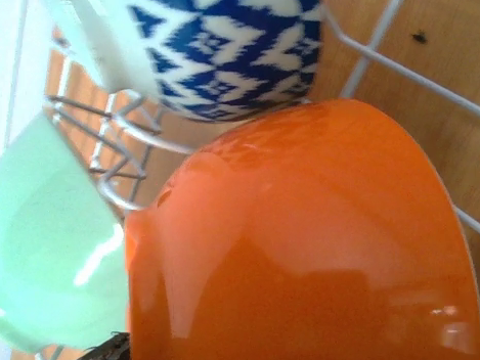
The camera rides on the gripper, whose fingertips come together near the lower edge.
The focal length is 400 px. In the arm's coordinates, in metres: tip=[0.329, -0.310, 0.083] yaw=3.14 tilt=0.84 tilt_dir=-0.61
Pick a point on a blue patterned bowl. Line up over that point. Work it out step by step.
Blue patterned bowl: at (221, 46)
Going straight down, the gripper lands at: (288, 356)
Offset right in the image ≈ -0.022 m
Offset up in the image ≈ 0.079 m
Image right, in the arm's axes = (cos(yaw), sin(yaw)) = (cos(3.14), sin(3.14)) = (-1.000, 0.002)
Image up, in the arm's axes = (-sin(yaw), cos(yaw)) = (-0.002, -1.000)
Move = offset right · image right + offset up · image up = -0.022 · (-1.000, 0.002) + 0.079 · (-0.002, -1.000) = (0.022, -0.079) m
New position = tip + move = (0.329, -0.310) + (0.022, -0.079) = (0.351, -0.389) m
Length of the move = √(0.022² + (-0.079)²) = 0.082 m
Lined up to begin with (within 0.02 m)? 0.082 ≥ 0.02, so no
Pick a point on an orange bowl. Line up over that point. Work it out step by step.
Orange bowl: at (305, 307)
Going straight down, the gripper lands at: (288, 356)
Offset right in the image ≈ 0.019 m
Offset up in the image ≈ 0.018 m
Image right, in the arm's axes = (cos(yaw), sin(yaw)) = (cos(3.14), sin(3.14)) = (-1.000, 0.002)
Image up, in the arm's axes = (-sin(yaw), cos(yaw)) = (-0.002, -1.000)
Move = offset right · image right + offset up · image up = 0.019 · (-1.000, 0.002) + 0.018 · (-0.002, -1.000) = (-0.019, -0.018) m
New position = tip + move = (0.329, -0.310) + (-0.019, -0.018) = (0.310, -0.328) m
Length of the move = √((-0.019)² + (-0.018)²) = 0.026 m
Lined up to begin with (within 0.02 m)? 0.026 ≥ 0.02, so no
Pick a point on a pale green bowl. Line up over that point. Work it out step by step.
Pale green bowl: at (44, 276)
Going straight down, the gripper lands at: (288, 356)
Offset right in the image ≈ -0.094 m
Offset up in the image ≈ 0.011 m
Image right, in the arm's axes = (cos(yaw), sin(yaw)) = (cos(3.14), sin(3.14)) = (-1.000, 0.002)
Image up, in the arm's axes = (-sin(yaw), cos(yaw)) = (-0.002, -1.000)
Move = offset right · image right + offset up · image up = -0.094 · (-1.000, 0.002) + 0.011 · (-0.002, -1.000) = (0.094, -0.011) m
New position = tip + move = (0.329, -0.310) + (0.094, -0.011) = (0.423, -0.321) m
Length of the move = √(0.094² + (-0.011)²) = 0.095 m
Lined up to begin with (within 0.02 m)? 0.095 ≥ 0.02, so no
